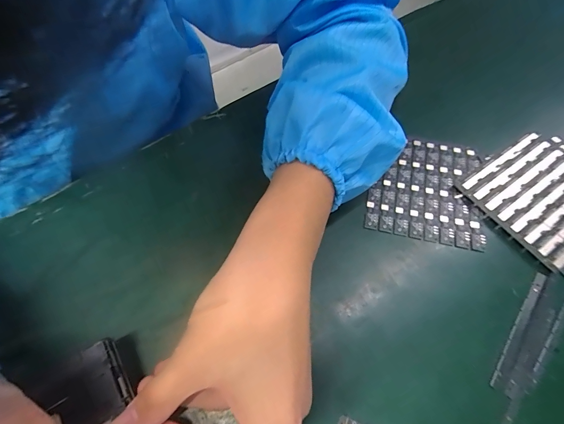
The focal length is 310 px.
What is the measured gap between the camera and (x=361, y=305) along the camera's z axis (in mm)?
236

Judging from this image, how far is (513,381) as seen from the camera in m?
0.21

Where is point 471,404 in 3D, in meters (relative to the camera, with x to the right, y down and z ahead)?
(0.122, 0.123, 0.205)

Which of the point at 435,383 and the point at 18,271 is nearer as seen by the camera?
the point at 435,383

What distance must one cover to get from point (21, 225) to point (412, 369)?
0.33 metres

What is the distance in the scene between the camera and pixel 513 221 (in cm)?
25.8

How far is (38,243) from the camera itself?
0.26m

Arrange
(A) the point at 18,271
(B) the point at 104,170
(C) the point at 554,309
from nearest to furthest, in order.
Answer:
(C) the point at 554,309, (A) the point at 18,271, (B) the point at 104,170

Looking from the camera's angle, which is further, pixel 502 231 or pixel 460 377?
pixel 502 231

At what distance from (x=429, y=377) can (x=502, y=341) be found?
59 millimetres

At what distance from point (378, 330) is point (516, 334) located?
0.311ft

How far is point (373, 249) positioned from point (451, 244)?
0.06 m

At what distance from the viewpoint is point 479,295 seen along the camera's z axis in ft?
0.78

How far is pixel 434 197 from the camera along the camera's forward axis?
0.28 meters

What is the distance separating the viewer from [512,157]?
0.29 meters

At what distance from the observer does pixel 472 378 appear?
0.695ft

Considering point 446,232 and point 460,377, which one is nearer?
point 460,377

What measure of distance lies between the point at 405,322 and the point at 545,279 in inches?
4.50

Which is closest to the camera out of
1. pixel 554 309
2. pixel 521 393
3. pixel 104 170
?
pixel 521 393

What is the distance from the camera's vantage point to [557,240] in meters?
0.25

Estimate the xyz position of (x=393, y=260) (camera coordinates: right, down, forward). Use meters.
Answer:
(0.088, 0.038, 0.248)

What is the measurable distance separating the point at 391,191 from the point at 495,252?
93mm

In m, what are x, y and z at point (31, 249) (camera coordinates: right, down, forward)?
(-0.208, 0.031, 0.259)
